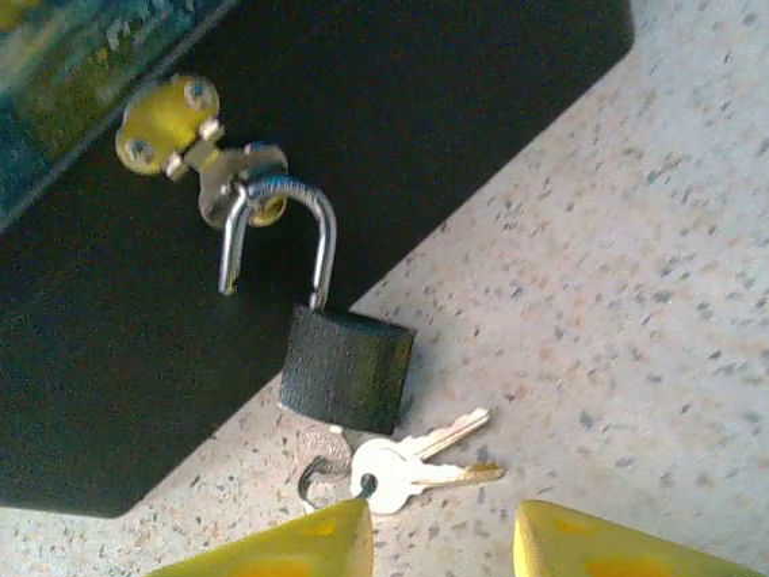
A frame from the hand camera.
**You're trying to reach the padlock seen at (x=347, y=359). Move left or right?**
left

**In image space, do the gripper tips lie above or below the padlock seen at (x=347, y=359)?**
below

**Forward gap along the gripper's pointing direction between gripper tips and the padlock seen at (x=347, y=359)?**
4.6 centimetres

